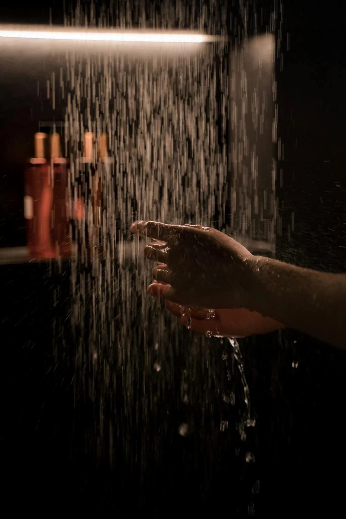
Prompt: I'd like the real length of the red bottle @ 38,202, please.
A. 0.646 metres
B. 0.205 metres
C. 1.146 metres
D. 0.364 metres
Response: B

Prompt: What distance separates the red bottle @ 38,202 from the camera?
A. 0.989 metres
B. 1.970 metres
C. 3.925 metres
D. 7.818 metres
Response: A

